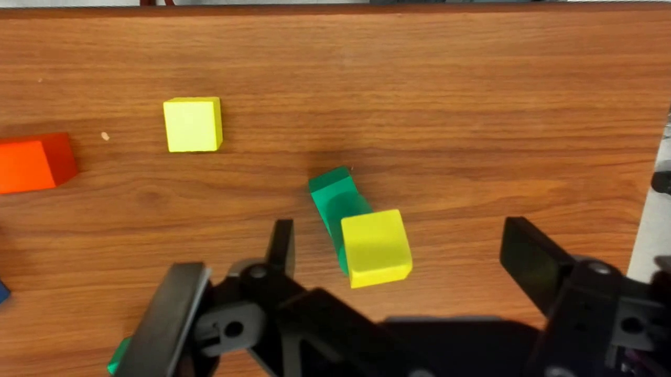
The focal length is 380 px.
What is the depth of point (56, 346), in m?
0.306
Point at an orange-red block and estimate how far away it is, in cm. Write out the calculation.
Pixel: (38, 166)
Edges: (33, 136), (39, 189)
Apparent size = √((39 − 33)² + (189 − 136)²) = 53 px
Physical size ≈ 3.2 cm
Depth = focal length × physical size / apparent size = 380 × 3.2 / 53 = 22.9 cm
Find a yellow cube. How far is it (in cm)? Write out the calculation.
Pixel: (378, 254)
Edges: (371, 213), (383, 283)
Apparent size = √((383 − 371)² + (283 − 213)²) = 71 px
Physical size ≈ 3.4 cm
Depth = focal length × physical size / apparent size = 380 × 3.4 / 71 = 18.2 cm
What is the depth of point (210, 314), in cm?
10.7
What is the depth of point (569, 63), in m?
0.274
